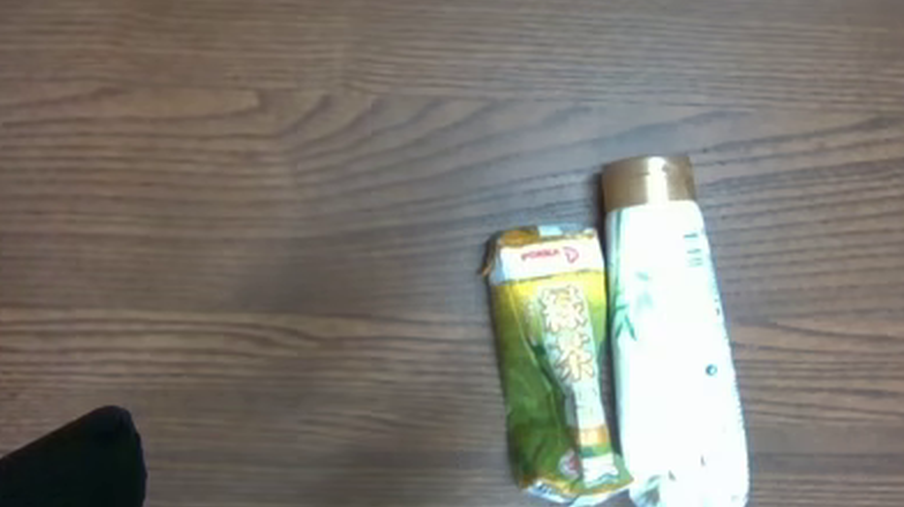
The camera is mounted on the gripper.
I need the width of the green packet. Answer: Maybe 2.1 inches.
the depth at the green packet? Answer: I'd say 14.7 inches.
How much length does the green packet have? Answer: It's 5.3 inches long.
